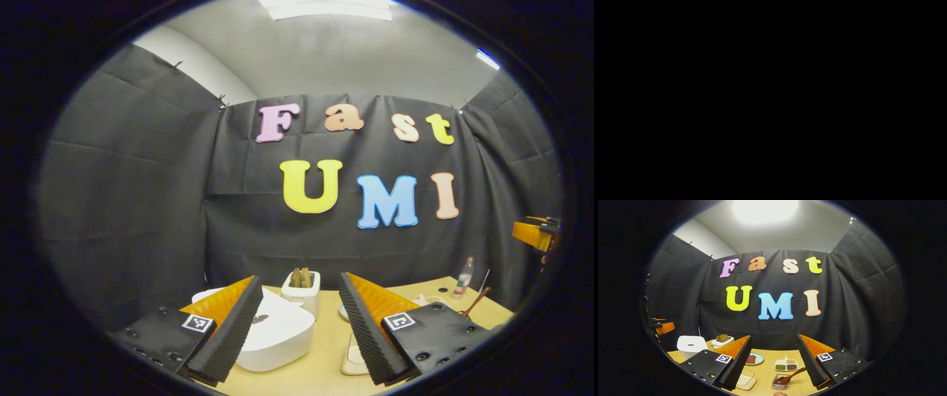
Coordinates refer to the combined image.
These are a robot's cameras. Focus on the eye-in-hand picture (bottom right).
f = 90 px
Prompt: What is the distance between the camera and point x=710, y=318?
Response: The depth of point x=710, y=318 is 34.1 inches.

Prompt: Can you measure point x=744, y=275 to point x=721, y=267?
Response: The distance from point x=744, y=275 to point x=721, y=267 is 16.7 inches.

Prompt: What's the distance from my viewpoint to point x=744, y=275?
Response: Relative to the camera, point x=744, y=275 sits at a depth of 37.9 inches.

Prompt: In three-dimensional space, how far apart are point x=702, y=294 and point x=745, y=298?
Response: The distance from point x=702, y=294 to point x=745, y=298 is 26.8 inches.

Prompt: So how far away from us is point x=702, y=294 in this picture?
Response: The camera sees point x=702, y=294 at a depth of 35.8 inches.

